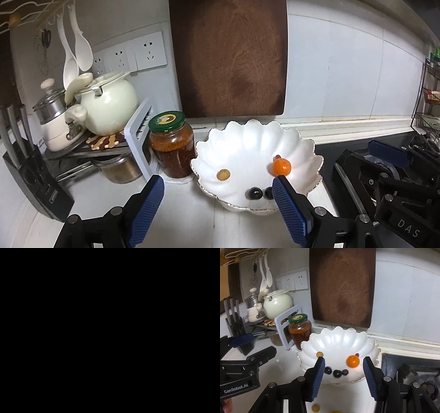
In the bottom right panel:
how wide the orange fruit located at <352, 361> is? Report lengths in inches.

1.8 inches

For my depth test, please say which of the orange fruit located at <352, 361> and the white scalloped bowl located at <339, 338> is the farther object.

the white scalloped bowl

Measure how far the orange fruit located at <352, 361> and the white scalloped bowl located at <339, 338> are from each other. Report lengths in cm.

15.2 centimeters

